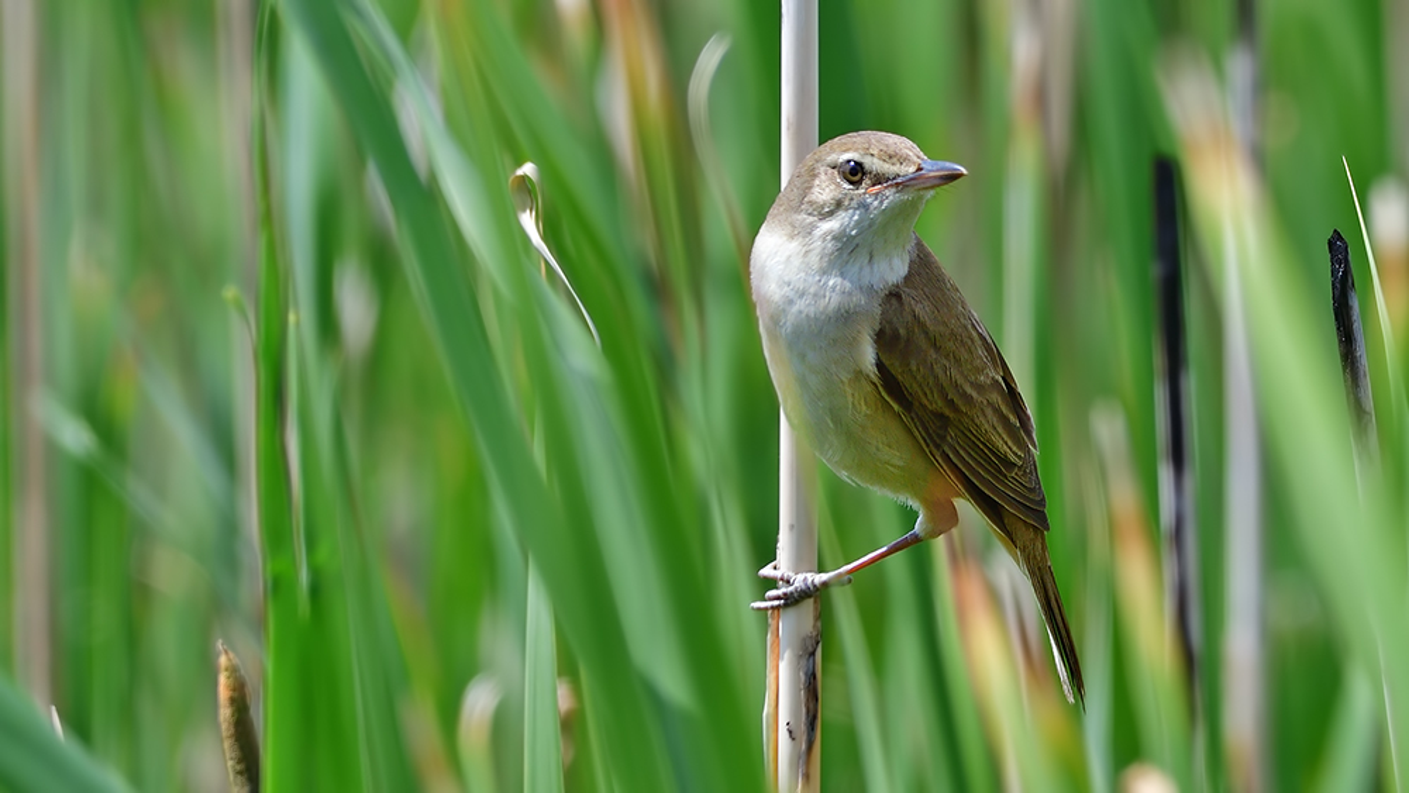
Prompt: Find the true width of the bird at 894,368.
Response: From the image, the width of the bird at 894,368 is estimated at 0.058 m.

